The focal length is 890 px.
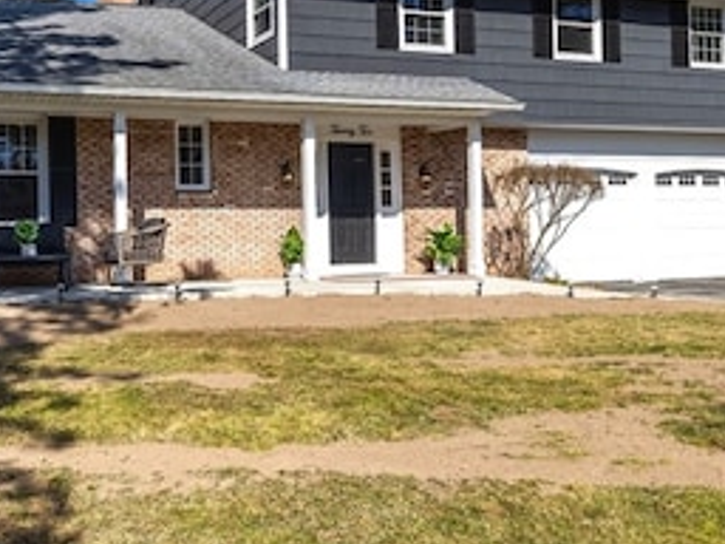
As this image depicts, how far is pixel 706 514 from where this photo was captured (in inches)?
184

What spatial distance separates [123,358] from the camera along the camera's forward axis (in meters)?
7.49

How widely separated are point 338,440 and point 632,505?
162 cm

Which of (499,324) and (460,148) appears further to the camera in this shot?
(460,148)

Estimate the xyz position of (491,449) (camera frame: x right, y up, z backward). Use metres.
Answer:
(0.70, -1.02, -5.47)

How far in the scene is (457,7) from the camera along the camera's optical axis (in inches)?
619

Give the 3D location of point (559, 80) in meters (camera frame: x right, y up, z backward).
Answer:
(3.31, 3.37, -16.59)

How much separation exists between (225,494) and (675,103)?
15.3m

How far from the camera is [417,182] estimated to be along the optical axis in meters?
15.4

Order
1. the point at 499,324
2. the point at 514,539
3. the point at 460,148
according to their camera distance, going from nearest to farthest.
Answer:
the point at 514,539 → the point at 499,324 → the point at 460,148

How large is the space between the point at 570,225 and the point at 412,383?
419 inches

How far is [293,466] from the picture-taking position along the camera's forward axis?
4.97m

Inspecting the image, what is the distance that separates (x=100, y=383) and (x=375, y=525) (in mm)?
3064

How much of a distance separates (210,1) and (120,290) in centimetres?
756

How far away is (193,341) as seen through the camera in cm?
834

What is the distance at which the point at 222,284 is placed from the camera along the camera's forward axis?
12508 mm

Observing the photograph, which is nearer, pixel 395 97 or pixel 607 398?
pixel 607 398

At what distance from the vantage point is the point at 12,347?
785 centimetres

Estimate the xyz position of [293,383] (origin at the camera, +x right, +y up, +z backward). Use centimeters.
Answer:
(-56, -84, -680)

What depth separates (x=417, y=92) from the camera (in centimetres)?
1445

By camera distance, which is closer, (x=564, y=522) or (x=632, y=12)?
(x=564, y=522)

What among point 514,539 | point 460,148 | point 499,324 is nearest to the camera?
point 514,539

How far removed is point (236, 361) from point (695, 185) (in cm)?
1329
